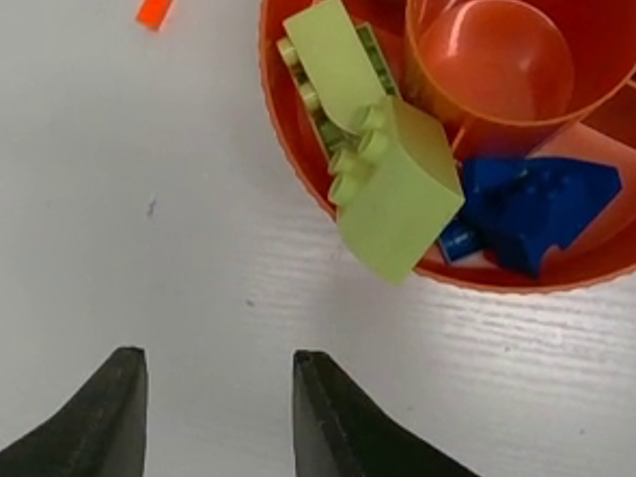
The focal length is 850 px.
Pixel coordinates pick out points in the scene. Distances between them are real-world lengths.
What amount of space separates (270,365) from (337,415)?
0.786 ft

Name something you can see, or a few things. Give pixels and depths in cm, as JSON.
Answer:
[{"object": "round orange container", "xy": [531, 283], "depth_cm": 25.8}]

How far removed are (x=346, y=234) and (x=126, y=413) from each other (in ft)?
0.434

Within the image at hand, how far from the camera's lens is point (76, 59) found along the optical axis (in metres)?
0.354

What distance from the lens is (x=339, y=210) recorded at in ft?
0.800

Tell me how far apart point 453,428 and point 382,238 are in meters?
0.136

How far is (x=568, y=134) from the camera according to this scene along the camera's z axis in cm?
31.1

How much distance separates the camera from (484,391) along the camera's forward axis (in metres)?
0.337

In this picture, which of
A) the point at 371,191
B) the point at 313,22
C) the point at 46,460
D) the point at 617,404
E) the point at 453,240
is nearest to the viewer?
the point at 46,460

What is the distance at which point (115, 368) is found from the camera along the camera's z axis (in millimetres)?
127

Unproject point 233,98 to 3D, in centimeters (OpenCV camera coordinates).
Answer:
(-3.5, -5.8, 34.8)

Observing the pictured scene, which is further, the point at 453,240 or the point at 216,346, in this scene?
the point at 216,346

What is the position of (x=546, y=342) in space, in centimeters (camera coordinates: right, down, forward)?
(8.7, 4.0, 33.6)

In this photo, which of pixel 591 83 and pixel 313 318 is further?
pixel 313 318

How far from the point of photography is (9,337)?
0.354 meters

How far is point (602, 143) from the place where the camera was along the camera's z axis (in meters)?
0.309

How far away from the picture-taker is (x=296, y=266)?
345mm

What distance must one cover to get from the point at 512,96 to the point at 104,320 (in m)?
0.185
